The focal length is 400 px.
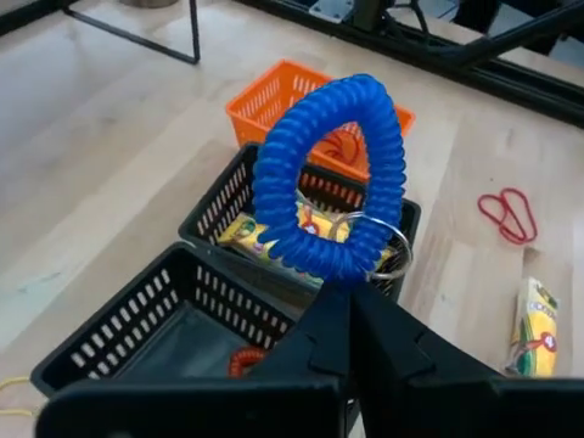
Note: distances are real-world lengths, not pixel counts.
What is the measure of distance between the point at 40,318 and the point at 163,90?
27.8cm

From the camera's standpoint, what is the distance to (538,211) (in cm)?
40.4

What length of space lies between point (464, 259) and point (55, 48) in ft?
1.697

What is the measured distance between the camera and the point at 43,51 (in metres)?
0.473

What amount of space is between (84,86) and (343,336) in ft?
1.540

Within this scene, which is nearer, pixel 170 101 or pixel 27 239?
pixel 27 239

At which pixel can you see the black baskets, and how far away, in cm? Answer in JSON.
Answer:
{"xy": [207, 319], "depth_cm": 29.0}

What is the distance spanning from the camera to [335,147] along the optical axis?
42.0cm

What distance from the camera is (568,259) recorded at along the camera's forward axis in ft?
1.203

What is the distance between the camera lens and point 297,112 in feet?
0.310

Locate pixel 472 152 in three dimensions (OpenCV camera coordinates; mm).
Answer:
(211, -77, 450)

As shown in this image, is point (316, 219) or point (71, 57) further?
point (71, 57)

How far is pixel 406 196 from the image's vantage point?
0.394 meters

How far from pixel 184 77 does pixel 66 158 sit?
0.172m

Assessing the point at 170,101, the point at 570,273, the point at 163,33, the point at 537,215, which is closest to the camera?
the point at 570,273

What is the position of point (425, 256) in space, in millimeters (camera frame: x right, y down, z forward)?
(121, 34, 351)

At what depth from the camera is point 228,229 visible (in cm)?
31.8

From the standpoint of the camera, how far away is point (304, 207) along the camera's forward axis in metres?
0.302
